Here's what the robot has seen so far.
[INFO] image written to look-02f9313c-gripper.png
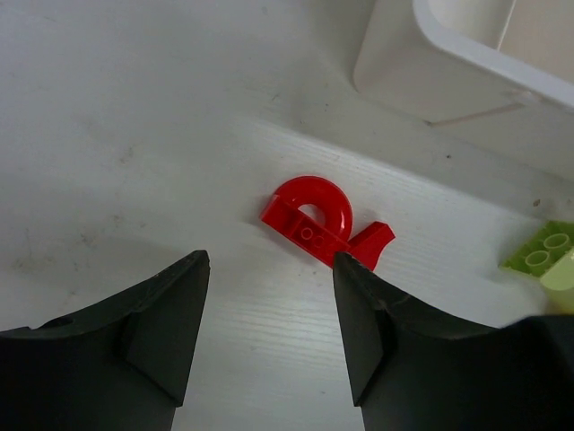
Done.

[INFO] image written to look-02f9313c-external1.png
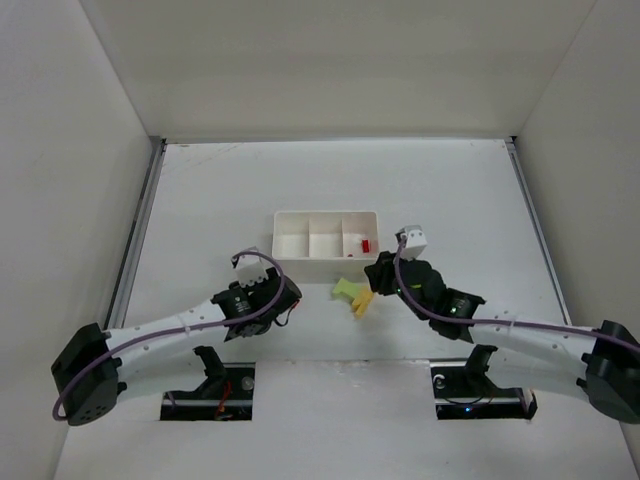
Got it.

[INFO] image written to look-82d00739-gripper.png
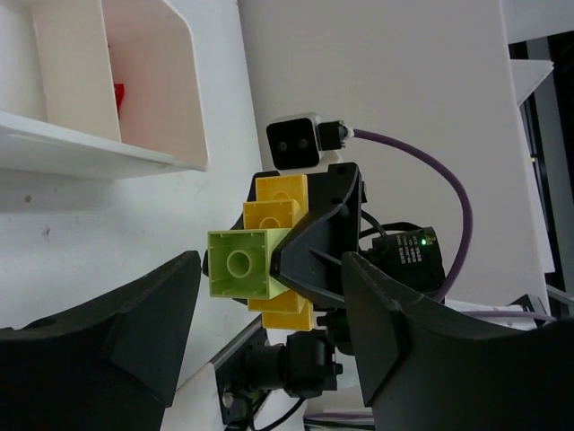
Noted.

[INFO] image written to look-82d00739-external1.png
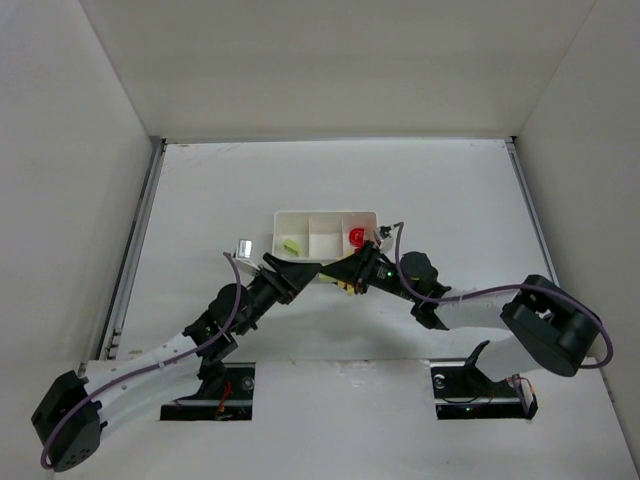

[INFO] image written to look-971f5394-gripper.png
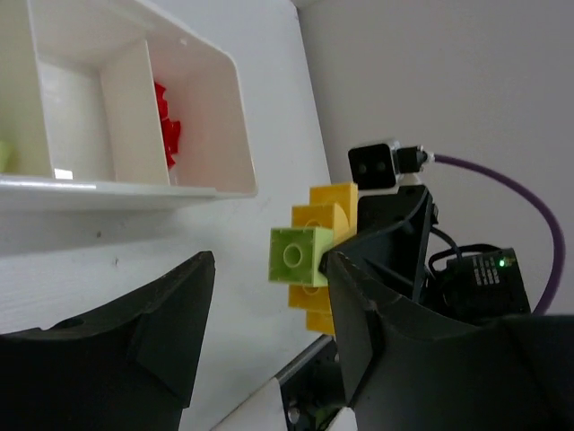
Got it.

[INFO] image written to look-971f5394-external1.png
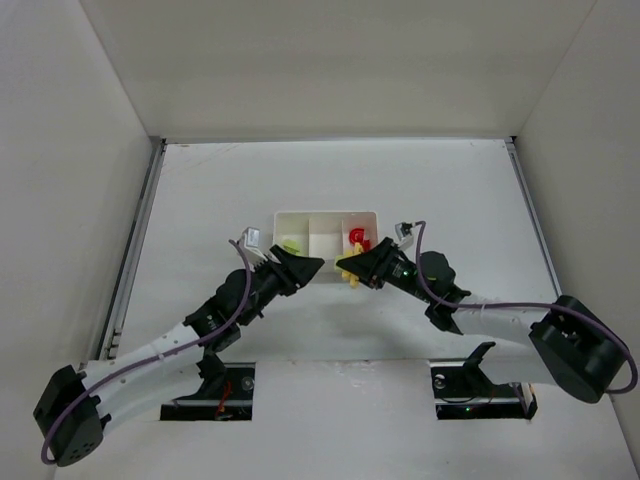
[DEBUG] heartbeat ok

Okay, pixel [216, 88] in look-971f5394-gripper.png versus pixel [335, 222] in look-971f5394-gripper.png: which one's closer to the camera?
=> Pixel [335, 222] in look-971f5394-gripper.png
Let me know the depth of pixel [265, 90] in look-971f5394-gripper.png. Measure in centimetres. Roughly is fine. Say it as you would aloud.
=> Fifty-eight centimetres
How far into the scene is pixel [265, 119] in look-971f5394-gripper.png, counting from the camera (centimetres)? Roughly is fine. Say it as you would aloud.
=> Fifty-seven centimetres
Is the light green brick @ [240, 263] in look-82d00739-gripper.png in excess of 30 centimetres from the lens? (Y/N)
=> N
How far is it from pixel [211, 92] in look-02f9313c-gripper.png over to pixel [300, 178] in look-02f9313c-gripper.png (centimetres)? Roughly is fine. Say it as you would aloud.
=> Seven centimetres
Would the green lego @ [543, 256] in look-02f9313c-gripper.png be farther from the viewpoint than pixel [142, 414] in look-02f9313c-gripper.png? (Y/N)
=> Y
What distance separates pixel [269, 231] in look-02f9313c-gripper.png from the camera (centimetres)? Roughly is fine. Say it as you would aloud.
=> Twenty centimetres
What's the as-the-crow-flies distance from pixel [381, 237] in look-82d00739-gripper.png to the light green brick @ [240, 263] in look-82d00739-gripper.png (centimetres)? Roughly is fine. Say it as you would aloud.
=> Seventeen centimetres
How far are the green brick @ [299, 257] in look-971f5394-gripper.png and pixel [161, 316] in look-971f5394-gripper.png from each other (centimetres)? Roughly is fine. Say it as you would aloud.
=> Eleven centimetres
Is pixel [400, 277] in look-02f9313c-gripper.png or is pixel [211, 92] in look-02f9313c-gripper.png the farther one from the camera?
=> Pixel [400, 277] in look-02f9313c-gripper.png
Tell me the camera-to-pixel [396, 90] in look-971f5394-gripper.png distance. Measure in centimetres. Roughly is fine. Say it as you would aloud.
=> Seventy-five centimetres
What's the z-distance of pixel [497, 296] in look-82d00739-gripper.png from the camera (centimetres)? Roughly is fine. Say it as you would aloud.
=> Seventy-one centimetres
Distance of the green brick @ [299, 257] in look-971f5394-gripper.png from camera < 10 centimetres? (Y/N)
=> N
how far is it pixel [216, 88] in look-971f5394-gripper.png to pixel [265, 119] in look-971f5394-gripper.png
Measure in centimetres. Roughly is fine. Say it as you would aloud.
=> Twenty-three centimetres
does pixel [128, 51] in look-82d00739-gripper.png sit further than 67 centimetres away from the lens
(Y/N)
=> N
